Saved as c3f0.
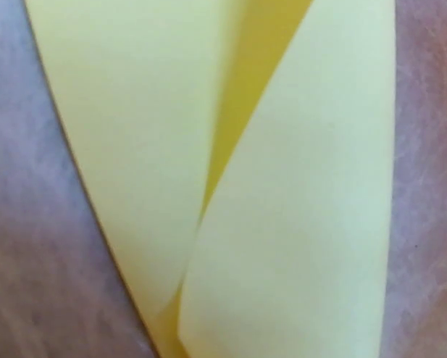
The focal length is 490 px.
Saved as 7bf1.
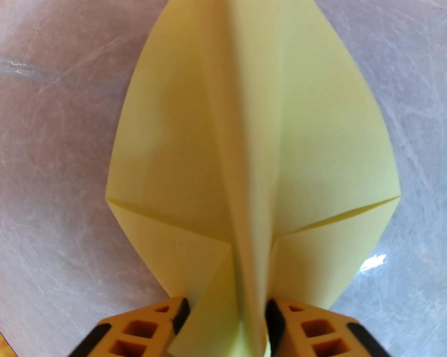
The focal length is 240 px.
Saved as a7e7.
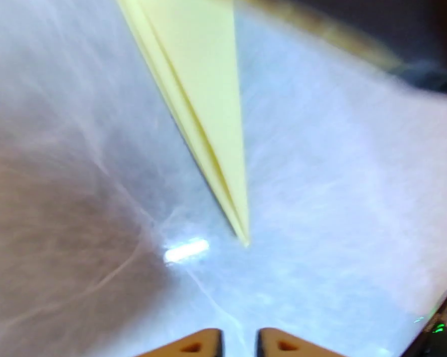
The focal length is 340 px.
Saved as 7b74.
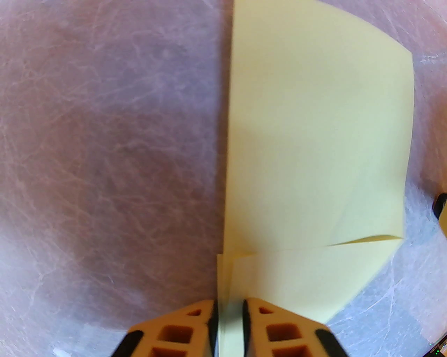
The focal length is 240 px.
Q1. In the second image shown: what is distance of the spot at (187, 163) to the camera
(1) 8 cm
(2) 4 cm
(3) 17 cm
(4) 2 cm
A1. (1)

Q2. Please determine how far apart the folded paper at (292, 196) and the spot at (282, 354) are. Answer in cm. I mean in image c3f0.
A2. 3 cm

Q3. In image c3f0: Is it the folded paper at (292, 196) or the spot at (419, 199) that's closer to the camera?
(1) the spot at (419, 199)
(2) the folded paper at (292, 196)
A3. (2)

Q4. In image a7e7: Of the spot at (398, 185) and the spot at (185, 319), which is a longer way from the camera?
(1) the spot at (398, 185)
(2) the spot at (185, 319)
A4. (1)

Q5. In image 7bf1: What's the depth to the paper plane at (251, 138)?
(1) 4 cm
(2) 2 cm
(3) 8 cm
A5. (3)

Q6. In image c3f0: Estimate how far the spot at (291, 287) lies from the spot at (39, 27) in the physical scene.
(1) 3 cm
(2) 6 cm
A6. (2)

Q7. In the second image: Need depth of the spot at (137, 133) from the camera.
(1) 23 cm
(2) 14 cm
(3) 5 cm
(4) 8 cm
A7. (4)

